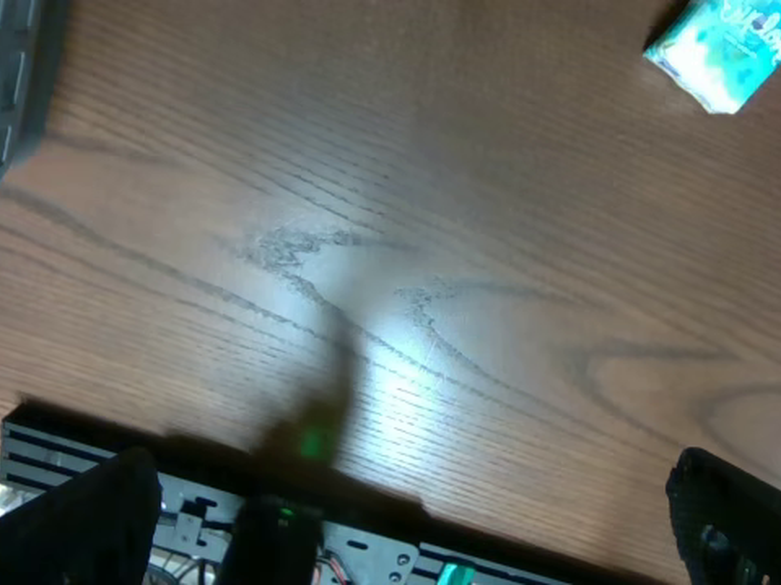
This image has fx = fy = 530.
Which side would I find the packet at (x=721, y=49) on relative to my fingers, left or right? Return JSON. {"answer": "right"}
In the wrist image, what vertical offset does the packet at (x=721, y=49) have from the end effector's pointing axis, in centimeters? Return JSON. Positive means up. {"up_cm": 6.7}
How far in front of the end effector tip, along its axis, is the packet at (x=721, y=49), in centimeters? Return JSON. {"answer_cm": 20.2}
